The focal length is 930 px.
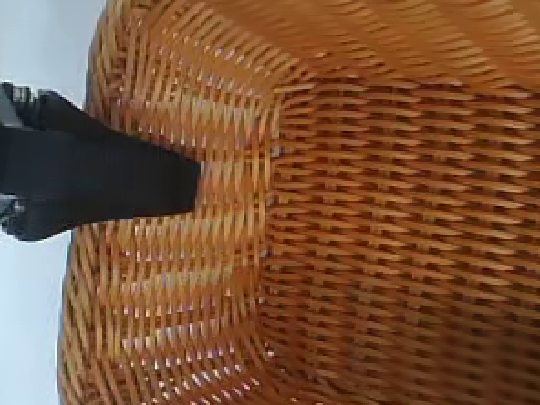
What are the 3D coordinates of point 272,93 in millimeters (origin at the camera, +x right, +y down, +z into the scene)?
(1, -44, 383)

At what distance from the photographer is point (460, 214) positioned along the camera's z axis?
336 mm

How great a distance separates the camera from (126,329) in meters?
0.36

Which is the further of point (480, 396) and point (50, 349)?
point (50, 349)

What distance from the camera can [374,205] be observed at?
36.0 cm

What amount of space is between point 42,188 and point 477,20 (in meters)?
0.14

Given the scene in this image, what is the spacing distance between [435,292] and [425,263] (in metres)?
0.01

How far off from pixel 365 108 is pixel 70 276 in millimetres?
132

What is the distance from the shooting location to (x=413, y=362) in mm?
346

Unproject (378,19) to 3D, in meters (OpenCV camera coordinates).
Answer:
(0.035, -0.059, 0.306)

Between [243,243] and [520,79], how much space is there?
13.2 cm

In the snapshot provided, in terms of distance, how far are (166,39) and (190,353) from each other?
0.13 metres

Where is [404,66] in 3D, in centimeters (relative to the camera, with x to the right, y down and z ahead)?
(4.8, -4.9, 34.1)

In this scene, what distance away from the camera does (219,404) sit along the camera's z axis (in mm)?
368

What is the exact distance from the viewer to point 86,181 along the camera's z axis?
1.021 ft

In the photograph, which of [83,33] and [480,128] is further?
[83,33]

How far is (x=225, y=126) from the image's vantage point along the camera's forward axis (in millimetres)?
378

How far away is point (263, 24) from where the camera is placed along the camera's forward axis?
0.34m

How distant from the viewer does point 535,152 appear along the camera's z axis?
1.053 ft

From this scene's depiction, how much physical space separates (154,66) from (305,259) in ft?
0.32

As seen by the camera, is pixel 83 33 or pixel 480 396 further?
pixel 83 33
